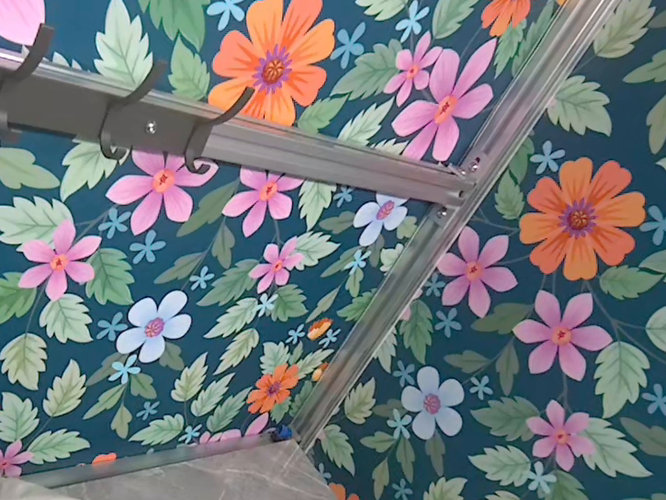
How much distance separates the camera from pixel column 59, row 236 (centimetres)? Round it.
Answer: 49 cm
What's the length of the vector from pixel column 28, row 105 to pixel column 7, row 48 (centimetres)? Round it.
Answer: 4 cm
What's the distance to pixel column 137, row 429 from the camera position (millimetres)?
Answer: 695 mm
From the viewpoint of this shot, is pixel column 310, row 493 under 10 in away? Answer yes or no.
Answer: no
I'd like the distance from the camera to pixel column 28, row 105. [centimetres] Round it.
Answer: 37 cm
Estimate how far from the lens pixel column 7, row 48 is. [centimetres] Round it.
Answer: 38 cm
